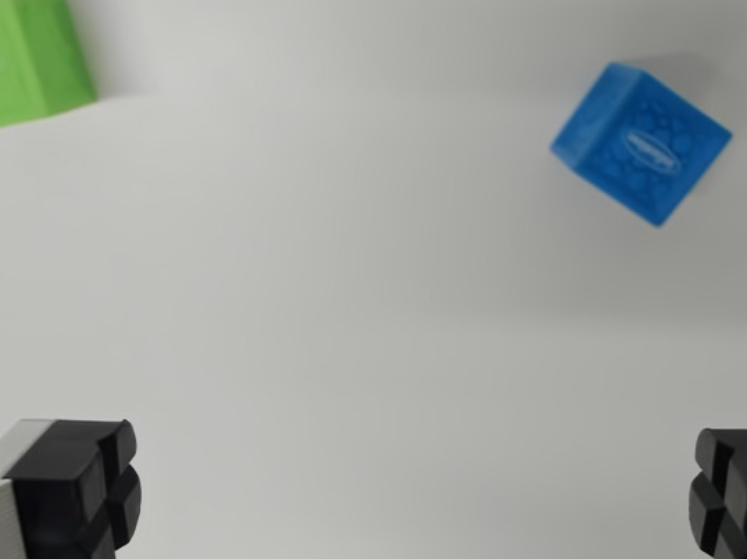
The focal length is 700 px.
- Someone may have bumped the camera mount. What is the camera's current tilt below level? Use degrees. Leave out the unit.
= 70
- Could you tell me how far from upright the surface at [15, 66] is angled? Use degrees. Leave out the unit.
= 72
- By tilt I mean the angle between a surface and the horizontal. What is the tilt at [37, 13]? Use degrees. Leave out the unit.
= 88
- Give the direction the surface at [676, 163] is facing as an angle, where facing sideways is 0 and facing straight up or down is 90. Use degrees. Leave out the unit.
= 87
